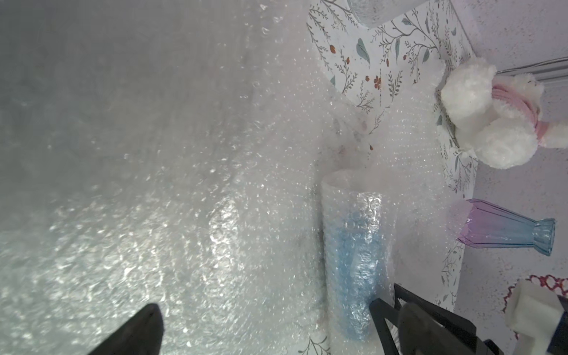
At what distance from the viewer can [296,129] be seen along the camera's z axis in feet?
0.759

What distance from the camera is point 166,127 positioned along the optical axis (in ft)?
0.535

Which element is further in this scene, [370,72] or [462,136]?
[462,136]

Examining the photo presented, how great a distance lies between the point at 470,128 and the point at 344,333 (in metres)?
0.388

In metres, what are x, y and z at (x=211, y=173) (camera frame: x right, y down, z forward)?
(-0.055, -0.003, 0.184)

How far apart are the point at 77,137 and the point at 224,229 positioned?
0.351ft

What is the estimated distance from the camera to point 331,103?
10.17 inches

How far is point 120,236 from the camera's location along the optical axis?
152 mm

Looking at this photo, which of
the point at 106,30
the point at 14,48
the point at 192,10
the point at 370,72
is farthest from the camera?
the point at 370,72

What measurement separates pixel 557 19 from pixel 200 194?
75.2 centimetres

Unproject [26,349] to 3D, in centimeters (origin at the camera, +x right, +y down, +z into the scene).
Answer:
(-13.7, 8.6, 13.0)

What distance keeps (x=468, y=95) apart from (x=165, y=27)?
42.0 centimetres

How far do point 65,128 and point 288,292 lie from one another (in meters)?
0.210

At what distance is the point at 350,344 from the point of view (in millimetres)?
250

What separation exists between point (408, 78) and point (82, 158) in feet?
1.260

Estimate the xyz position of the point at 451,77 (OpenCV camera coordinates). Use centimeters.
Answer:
(26.6, -14.9, 38.8)

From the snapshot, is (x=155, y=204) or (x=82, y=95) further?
(x=155, y=204)

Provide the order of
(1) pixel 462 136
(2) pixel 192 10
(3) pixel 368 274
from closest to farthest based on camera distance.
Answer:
(2) pixel 192 10
(3) pixel 368 274
(1) pixel 462 136

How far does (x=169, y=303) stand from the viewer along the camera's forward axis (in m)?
0.173

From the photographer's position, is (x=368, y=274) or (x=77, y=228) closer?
(x=77, y=228)

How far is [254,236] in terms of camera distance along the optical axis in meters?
0.212

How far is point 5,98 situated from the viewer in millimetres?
118

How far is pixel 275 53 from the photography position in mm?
211
